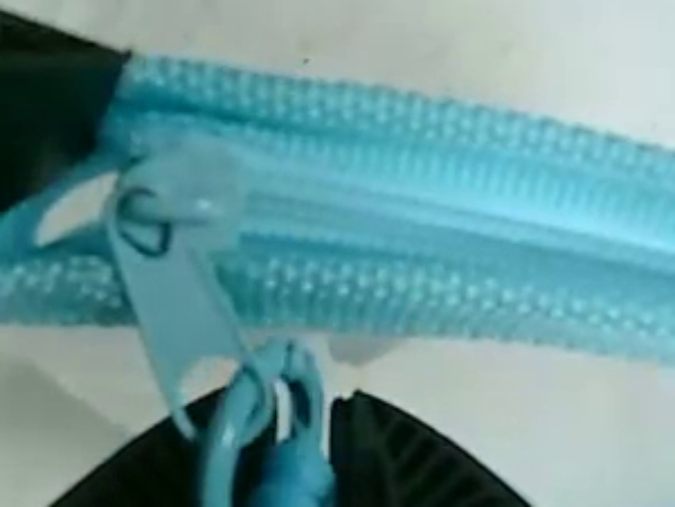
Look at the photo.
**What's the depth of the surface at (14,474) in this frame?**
It's about 27.3 centimetres away.

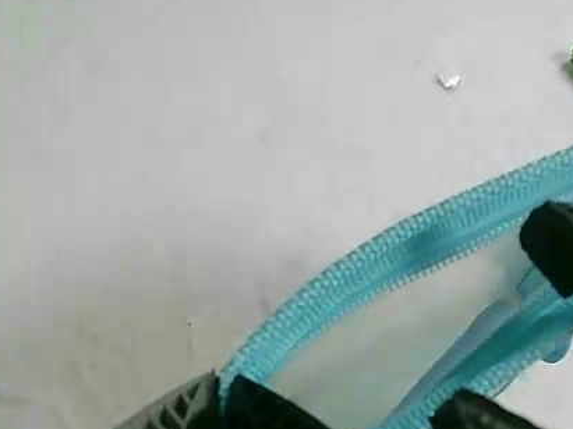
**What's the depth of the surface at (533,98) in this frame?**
It's about 35.3 centimetres away.

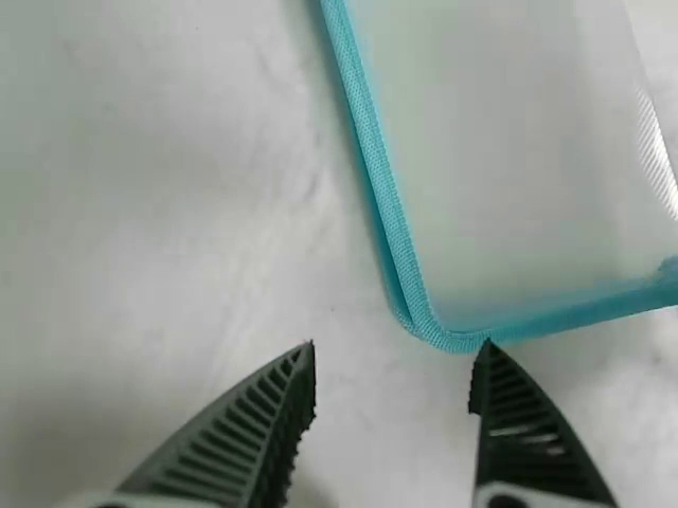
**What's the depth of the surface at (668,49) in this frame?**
It's about 23.0 centimetres away.

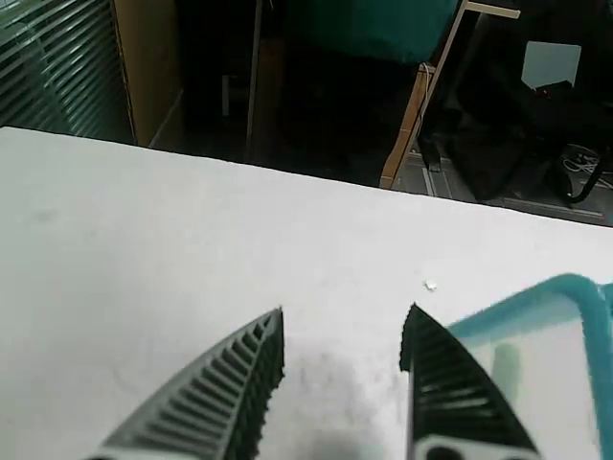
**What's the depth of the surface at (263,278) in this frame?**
It's about 43.9 centimetres away.

